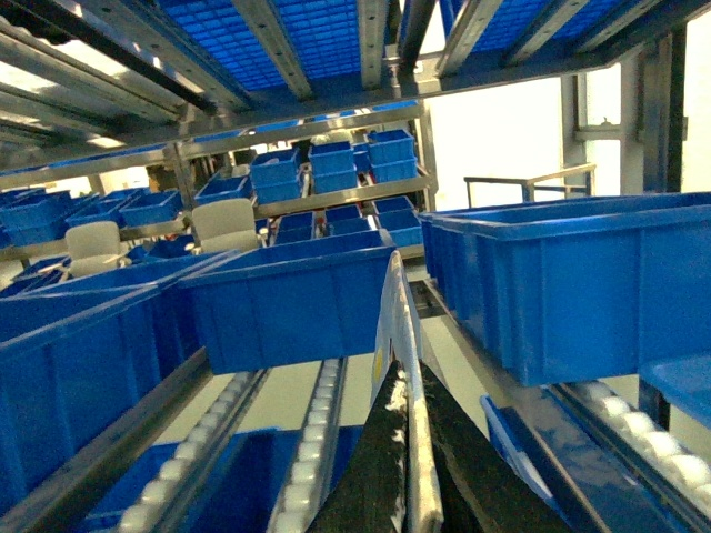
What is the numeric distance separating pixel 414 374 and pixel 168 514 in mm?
454

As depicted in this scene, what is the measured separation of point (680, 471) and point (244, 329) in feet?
1.86

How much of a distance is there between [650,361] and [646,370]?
0.02 metres

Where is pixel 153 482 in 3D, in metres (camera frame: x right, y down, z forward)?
(-0.214, 0.211, 0.454)

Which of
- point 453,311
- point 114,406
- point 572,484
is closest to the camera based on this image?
point 572,484

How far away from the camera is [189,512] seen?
1.511ft

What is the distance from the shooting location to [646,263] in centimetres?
43.8

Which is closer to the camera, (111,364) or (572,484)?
(572,484)

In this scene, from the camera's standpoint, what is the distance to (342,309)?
2.317ft

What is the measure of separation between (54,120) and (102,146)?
15.0 centimetres

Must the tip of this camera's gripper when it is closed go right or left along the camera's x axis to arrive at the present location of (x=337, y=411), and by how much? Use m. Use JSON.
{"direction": "left", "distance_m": 0.043}

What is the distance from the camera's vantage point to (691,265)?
0.44 m

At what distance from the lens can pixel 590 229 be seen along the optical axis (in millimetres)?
420

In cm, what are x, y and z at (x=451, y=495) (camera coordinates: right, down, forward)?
(1.4, 3.4, 7.0)

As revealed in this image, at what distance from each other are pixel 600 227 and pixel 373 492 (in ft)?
1.40

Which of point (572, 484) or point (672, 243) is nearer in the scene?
point (572, 484)

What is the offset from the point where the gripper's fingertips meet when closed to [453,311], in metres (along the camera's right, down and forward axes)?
(0.144, 0.038, 0.665)

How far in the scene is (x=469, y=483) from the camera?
0.213 feet

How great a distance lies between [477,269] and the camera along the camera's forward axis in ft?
1.78

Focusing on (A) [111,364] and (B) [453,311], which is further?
(B) [453,311]

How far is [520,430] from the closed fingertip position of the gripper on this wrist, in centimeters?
37.2

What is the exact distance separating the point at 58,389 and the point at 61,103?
0.60m

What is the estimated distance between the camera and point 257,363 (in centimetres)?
71.7

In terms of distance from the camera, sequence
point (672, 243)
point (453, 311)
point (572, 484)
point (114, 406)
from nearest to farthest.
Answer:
point (572, 484) → point (672, 243) → point (114, 406) → point (453, 311)

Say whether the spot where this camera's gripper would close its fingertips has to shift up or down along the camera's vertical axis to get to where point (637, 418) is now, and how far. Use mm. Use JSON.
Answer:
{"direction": "down", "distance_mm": 112}

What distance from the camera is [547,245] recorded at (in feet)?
1.41

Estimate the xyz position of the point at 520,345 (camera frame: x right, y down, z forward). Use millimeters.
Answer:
(160, 72, 459)
